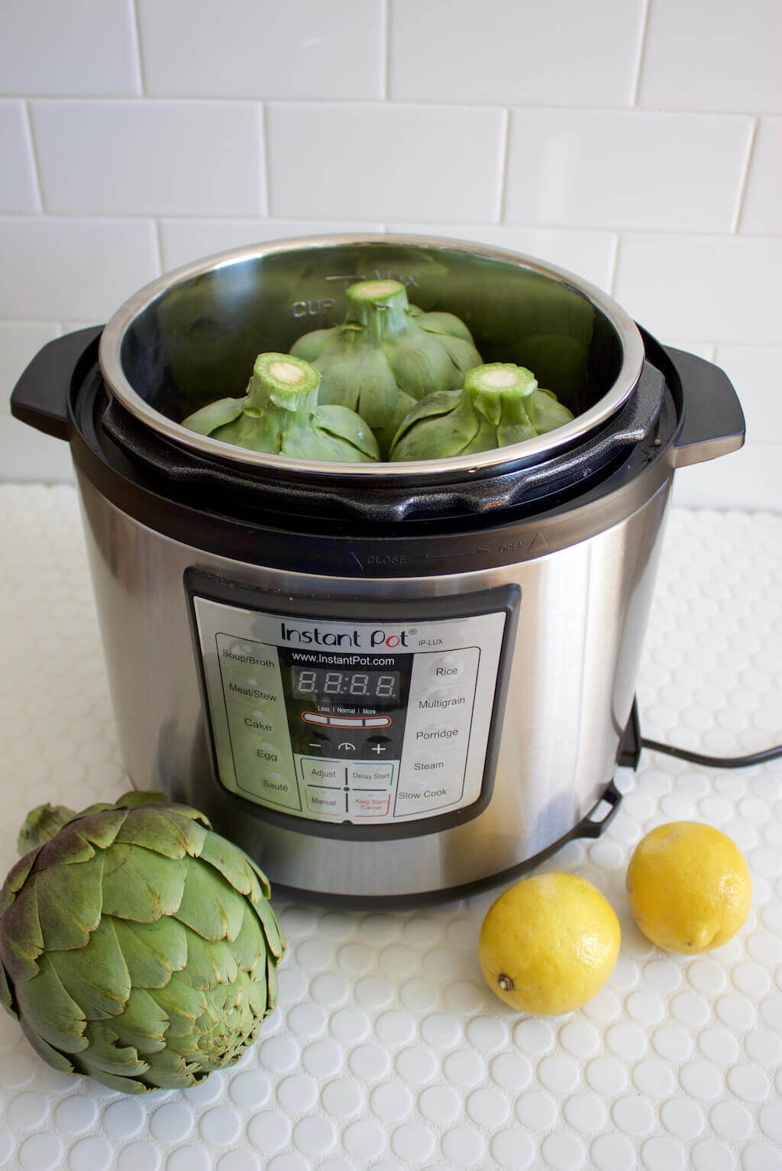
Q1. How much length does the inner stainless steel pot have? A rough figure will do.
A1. 0.27 metres

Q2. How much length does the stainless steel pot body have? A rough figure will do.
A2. 0.23 metres

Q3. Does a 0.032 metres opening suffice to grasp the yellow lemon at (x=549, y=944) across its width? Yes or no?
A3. No

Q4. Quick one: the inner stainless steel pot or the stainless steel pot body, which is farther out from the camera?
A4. The inner stainless steel pot

